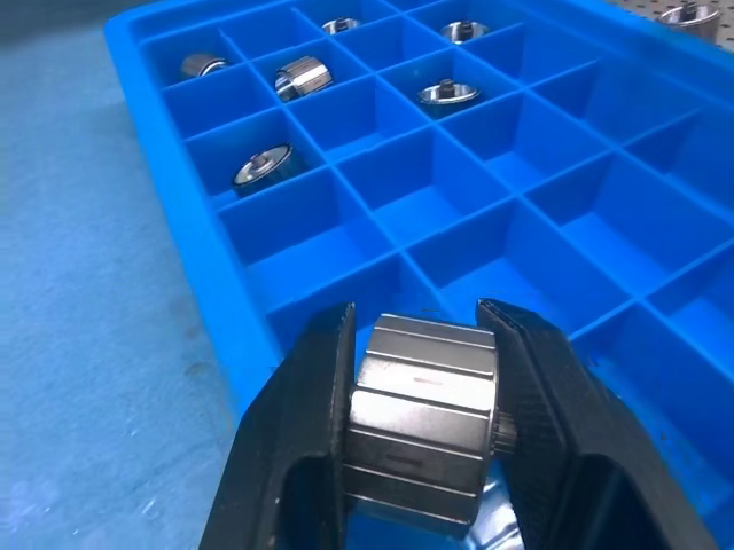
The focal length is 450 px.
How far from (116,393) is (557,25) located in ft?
0.92

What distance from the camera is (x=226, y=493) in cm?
5.5

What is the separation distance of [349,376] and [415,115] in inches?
6.65

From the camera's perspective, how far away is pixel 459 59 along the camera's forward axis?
24.5cm

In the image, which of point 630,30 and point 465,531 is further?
point 630,30

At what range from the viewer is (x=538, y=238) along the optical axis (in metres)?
0.17

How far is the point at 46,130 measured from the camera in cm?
30.3

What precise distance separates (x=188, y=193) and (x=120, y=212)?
0.11 m

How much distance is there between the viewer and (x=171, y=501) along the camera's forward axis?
14.6cm

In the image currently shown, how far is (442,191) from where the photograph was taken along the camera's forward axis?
0.22 m

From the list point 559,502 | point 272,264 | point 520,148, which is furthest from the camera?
point 520,148

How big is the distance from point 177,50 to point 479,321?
271mm

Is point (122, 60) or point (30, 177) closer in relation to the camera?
point (122, 60)

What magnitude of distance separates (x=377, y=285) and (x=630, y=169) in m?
0.11

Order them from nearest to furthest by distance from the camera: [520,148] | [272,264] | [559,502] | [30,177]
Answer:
[559,502] < [272,264] < [520,148] < [30,177]

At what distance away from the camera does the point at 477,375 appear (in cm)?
7.3

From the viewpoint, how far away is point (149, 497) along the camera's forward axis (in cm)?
14.7

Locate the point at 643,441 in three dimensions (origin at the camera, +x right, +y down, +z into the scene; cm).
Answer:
(3.6, 2.1, 5.8)

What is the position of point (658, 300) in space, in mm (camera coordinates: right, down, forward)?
(99, 7, 151)

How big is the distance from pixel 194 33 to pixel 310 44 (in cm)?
7.6

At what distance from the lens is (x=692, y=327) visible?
0.16 m

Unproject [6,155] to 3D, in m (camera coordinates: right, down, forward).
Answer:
(-0.234, -0.081, 0.288)

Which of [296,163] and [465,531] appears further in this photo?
[296,163]
